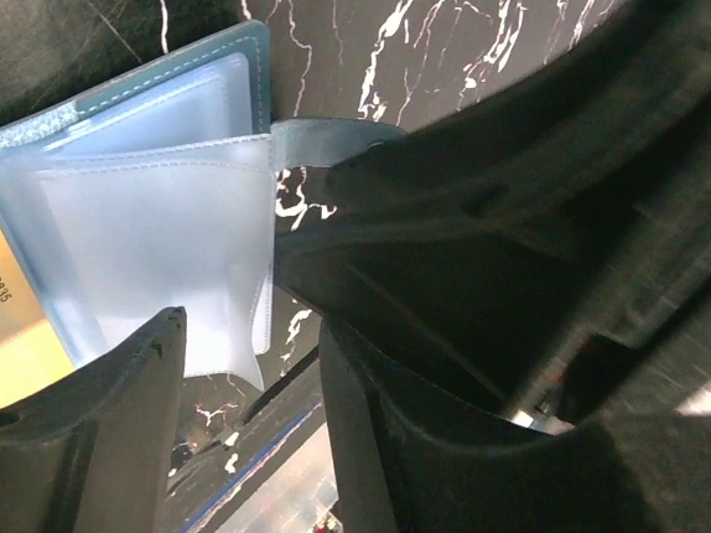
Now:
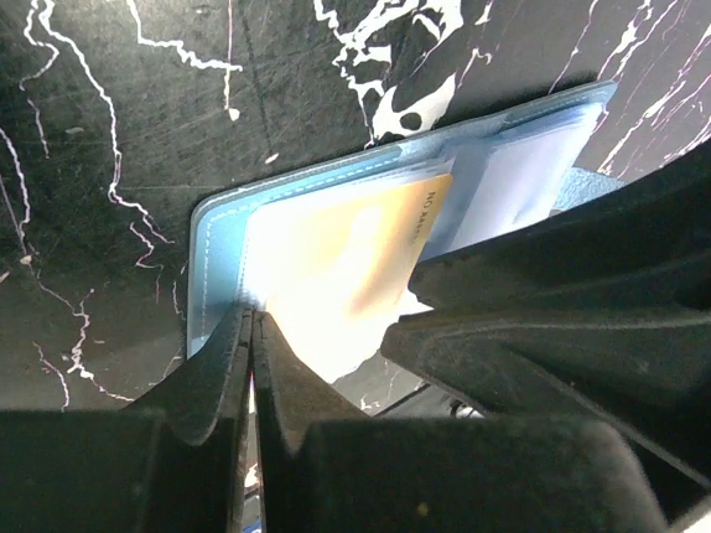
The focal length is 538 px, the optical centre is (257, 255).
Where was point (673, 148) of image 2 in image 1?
[467, 58]
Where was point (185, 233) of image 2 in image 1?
out of view
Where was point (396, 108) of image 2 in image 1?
out of view
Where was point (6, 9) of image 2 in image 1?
out of view
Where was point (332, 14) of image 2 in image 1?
out of view
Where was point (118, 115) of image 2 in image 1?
out of view
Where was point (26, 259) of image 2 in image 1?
out of view
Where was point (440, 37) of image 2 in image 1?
out of view
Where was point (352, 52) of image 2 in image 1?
out of view
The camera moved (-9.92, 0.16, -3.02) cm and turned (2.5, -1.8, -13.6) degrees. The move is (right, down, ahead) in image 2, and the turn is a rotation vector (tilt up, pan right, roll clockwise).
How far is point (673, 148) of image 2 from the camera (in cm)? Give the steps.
Same point in image 1: (467, 58)
Lens distortion: small
Without the rotation = (467, 58) rotated by (-2.5, 1.8, 13.6) degrees = (522, 138)
Parallax in x = 522 − 673 = -151 px
Pixels from centre = 522 − 257 = 265 px
Depth = (focal length × move right − pixels from centre × move ahead) / parallax = (538 × (-9.92) − 265 × (-3.02)) / (-151) = (-5336.96 − (-800.3)) / (-151) = -4536.66 / (-151) = 30.0 cm
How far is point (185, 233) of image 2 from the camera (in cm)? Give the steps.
Same point in image 1: out of view, so can't triangulate
Depth by eye ≈ 12.0 cm
